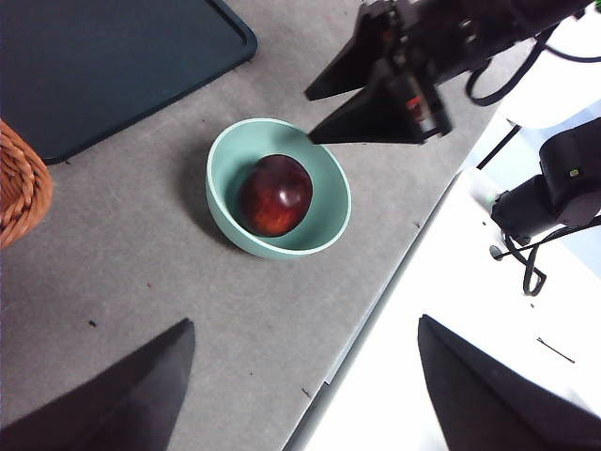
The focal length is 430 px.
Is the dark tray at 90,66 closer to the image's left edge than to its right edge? yes
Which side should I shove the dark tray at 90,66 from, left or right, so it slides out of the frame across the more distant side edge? left
